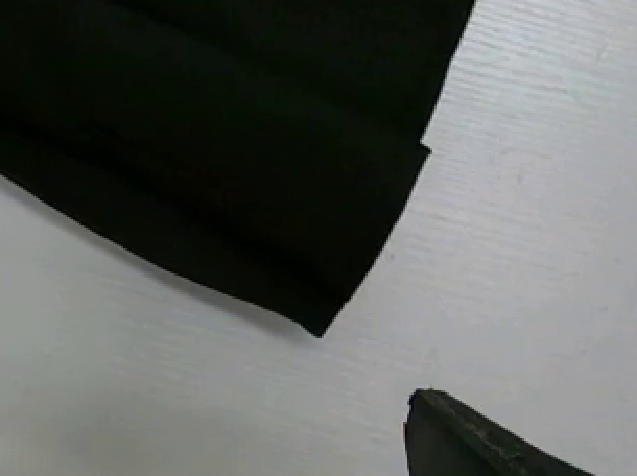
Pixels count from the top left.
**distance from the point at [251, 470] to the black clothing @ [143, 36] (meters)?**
Roughly 0.174 meters.

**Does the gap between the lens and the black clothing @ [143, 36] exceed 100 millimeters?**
Yes.

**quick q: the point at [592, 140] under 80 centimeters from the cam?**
Yes.

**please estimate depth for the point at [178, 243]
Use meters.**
Roughly 0.304 meters.

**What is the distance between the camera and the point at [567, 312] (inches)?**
Roughly 13.2 inches.

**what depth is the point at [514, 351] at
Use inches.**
Roughly 13.2 inches.

